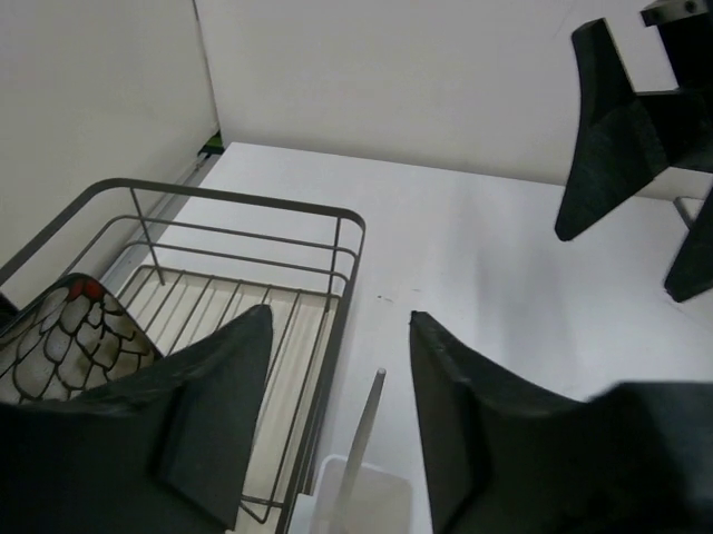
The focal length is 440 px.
[INFO] depth to the spot at (241, 25): 607 mm.
[INFO] the spot at (608, 167) depth from viewpoint: 258 mm.
[INFO] the spot at (80, 454) camera distance: 52 mm.
[INFO] dist the spot at (69, 299) to the spot at (80, 454): 161 mm.
